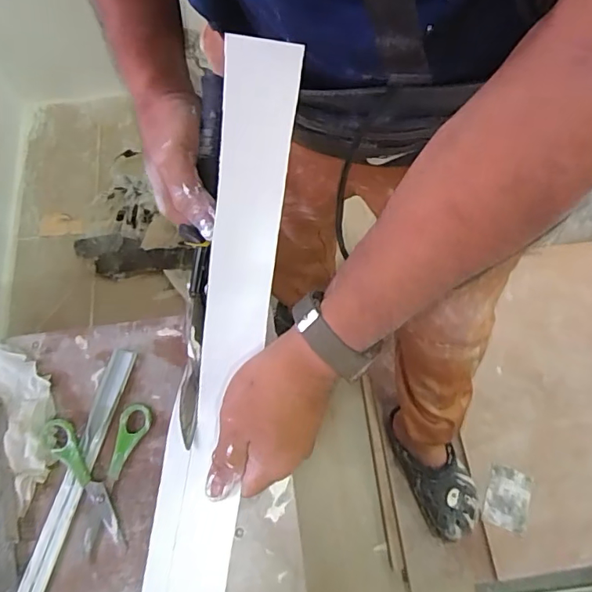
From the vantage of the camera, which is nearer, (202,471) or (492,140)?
(492,140)

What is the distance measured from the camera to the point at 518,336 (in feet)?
3.54

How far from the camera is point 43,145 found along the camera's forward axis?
1.35 metres

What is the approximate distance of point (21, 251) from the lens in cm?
123.7

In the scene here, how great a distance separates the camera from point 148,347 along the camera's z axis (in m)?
0.50

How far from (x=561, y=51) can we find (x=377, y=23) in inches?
3.30

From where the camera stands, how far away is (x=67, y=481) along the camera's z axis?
449mm

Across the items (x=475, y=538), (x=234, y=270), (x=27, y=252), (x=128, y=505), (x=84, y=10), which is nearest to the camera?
(x=234, y=270)

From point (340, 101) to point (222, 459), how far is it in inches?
10.50

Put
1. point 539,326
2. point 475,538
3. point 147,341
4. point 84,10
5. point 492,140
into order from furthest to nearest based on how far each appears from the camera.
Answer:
1. point 84,10
2. point 539,326
3. point 475,538
4. point 147,341
5. point 492,140

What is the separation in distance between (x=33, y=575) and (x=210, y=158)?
361 millimetres

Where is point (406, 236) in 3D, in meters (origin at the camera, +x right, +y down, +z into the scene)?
(0.059, -0.031, 0.263)

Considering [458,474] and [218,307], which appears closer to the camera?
[218,307]

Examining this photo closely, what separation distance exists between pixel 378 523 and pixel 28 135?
4.150ft

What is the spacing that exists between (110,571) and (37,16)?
1.42 m

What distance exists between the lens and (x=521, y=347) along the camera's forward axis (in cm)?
107.1

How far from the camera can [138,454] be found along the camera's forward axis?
0.46 m

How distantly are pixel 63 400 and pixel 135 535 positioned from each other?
13.9 cm

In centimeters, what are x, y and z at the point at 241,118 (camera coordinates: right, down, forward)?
(-3.0, -10.0, 27.8)

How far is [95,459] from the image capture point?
45.7 centimetres

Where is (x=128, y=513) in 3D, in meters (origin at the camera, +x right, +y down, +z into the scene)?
(-0.140, 0.182, 0.440)

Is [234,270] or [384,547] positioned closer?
[234,270]

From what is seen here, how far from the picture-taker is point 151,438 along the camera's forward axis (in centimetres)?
46.5
